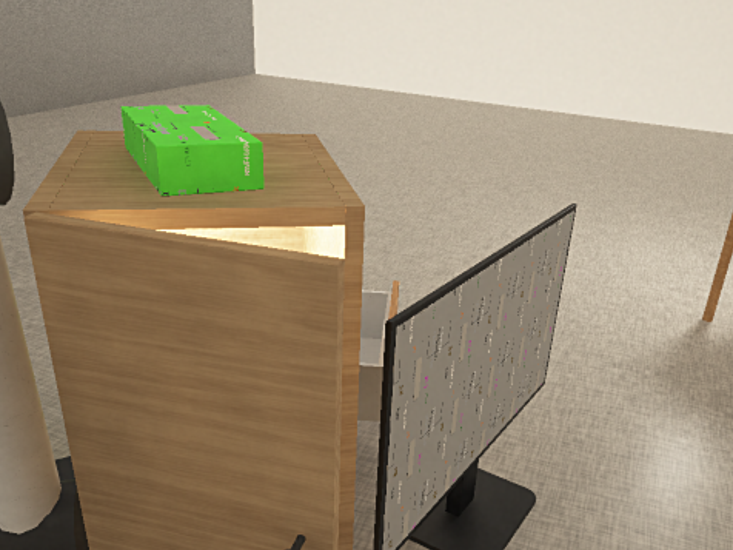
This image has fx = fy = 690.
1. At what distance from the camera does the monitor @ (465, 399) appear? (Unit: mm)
951 millimeters
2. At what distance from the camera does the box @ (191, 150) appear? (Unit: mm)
605 millimeters
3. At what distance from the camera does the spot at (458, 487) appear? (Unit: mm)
1075 millimeters
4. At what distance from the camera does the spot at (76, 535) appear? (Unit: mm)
824 millimeters
